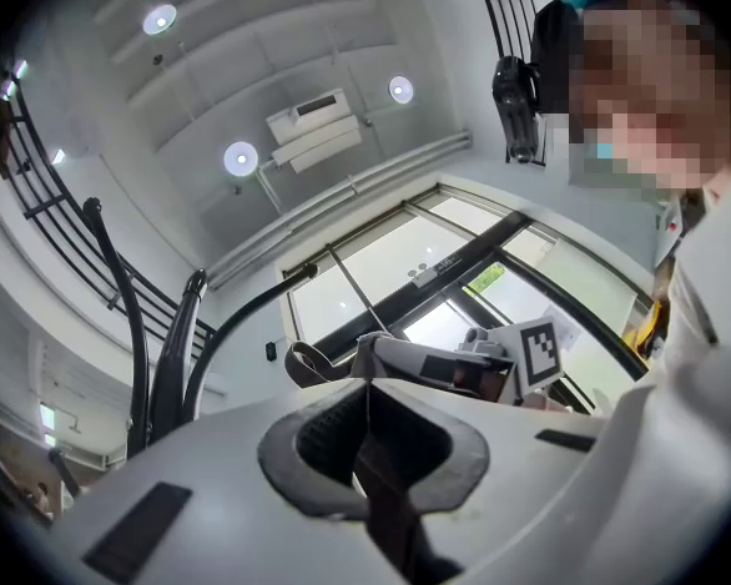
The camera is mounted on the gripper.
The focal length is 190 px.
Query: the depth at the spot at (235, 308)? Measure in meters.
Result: 2.56 metres
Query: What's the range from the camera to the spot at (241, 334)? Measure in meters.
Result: 2.15 metres
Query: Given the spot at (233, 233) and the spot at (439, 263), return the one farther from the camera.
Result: the spot at (233, 233)
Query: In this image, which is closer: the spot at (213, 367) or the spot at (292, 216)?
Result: the spot at (213, 367)
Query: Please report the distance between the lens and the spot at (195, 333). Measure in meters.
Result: 1.98 metres
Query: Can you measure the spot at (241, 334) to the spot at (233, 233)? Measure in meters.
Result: 2.48 metres
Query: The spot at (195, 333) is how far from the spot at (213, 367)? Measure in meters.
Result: 0.52 metres
